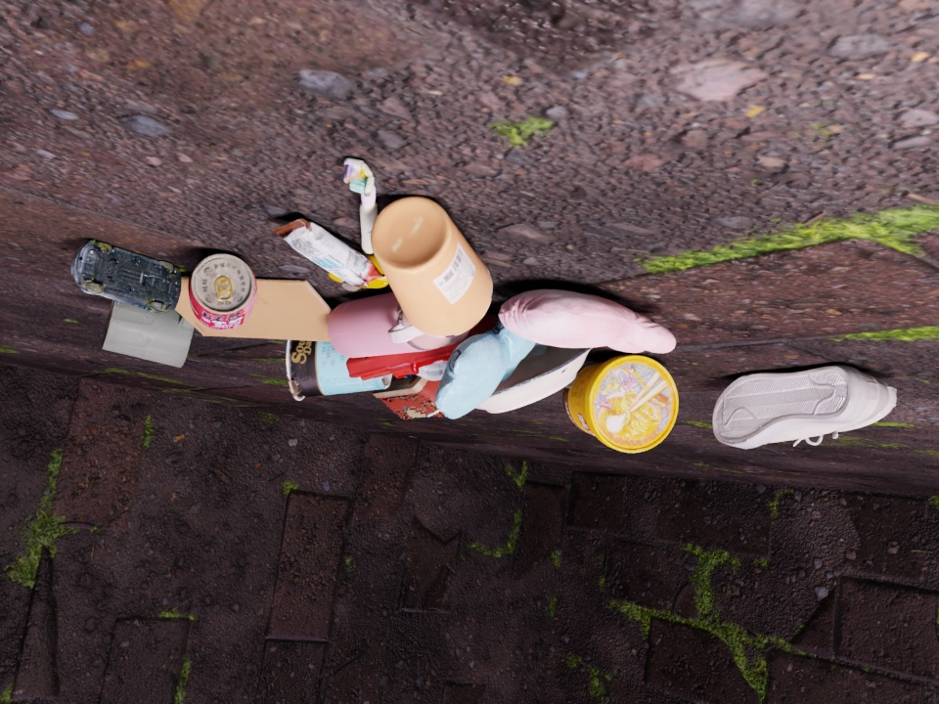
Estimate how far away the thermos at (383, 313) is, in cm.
92.7
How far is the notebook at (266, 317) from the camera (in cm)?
104.0
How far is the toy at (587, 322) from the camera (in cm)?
83.8
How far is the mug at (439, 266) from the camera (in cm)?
68.0
